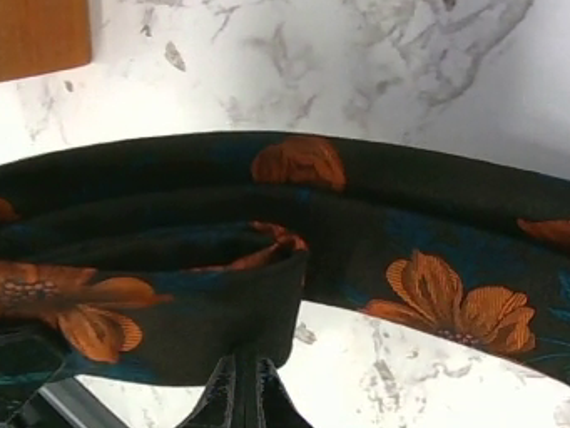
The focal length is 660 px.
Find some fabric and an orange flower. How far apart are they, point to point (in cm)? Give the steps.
Fabric: at (167, 253), depth ~ 14.7 cm
Orange flower: at (490, 318), depth ~ 14.5 cm
Gap across the image ~ 7.4 cm
Depth gap = 14.7 - 14.5 = 0.2 cm
Straight-line distance = sqrt(gap across the image**2 + depth gap**2) = sqrt(7.4**2 + 0.2**2) = 7.4 cm
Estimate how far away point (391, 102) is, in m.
0.17
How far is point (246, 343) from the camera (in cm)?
14.5
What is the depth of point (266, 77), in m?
0.20
